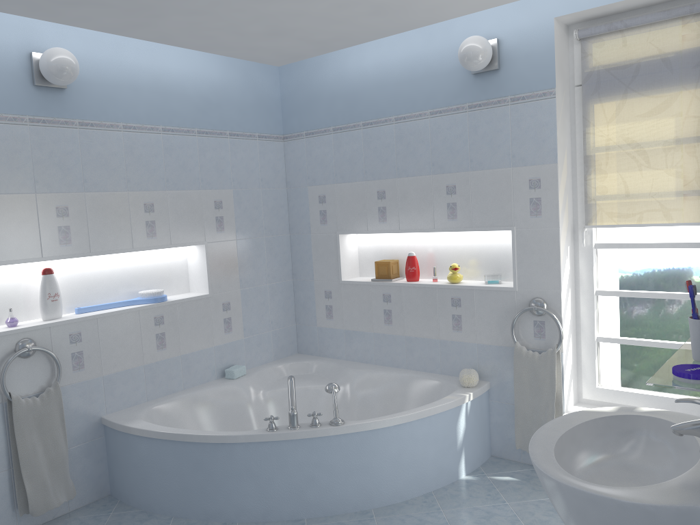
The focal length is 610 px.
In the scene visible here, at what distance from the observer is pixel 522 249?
3.31 meters

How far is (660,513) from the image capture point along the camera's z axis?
50.2 inches

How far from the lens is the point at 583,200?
3.26 m

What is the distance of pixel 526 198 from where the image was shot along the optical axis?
327cm

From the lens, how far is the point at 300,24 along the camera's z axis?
9.62ft

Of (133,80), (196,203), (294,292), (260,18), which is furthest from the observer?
(294,292)

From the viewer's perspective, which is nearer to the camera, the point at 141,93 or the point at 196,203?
the point at 141,93

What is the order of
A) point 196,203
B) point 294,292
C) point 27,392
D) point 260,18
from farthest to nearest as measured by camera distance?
point 294,292, point 196,203, point 27,392, point 260,18

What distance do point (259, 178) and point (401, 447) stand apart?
6.83 feet

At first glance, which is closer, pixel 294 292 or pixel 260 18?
pixel 260 18

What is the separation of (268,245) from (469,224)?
1474 millimetres

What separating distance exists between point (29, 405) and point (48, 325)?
15.5 inches

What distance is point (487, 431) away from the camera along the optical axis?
3.51 m

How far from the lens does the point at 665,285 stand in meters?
3.07

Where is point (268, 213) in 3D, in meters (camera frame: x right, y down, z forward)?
(-0.57, -0.34, 4.25)

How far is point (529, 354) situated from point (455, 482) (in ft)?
2.61

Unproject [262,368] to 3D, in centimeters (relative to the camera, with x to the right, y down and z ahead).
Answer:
(-60, 72, 413)

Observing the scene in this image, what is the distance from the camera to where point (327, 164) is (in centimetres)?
412

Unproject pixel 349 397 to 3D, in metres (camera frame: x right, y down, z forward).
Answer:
(0.00, 0.86, 3.86)

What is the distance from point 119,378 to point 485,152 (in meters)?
2.41

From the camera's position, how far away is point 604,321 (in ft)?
10.7

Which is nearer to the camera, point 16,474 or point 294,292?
point 16,474

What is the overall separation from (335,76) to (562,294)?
2.02 metres
